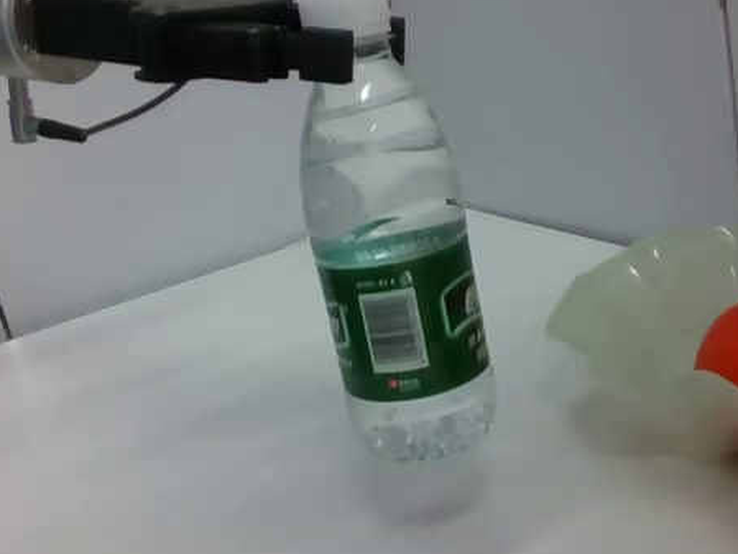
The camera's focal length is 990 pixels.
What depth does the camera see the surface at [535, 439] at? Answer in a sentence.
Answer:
The estimated depth of the surface at [535, 439] from the camera is 0.484 m.
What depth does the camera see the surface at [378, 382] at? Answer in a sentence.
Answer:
The estimated depth of the surface at [378, 382] from the camera is 0.401 m.
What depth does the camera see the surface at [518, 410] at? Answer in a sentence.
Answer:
The estimated depth of the surface at [518, 410] from the camera is 0.516 m.
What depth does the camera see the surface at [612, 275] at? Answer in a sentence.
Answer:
The estimated depth of the surface at [612, 275] from the camera is 0.520 m.
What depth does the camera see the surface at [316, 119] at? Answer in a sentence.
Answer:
The estimated depth of the surface at [316, 119] from the camera is 0.382 m.
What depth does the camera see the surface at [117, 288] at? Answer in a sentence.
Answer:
The estimated depth of the surface at [117, 288] from the camera is 0.868 m.
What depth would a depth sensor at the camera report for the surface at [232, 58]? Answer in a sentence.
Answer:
From where the picture was taken, the surface at [232, 58] is about 0.369 m away.
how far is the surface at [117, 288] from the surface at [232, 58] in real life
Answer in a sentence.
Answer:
The estimated distance from the surface at [117, 288] to the surface at [232, 58] is 0.534 m.
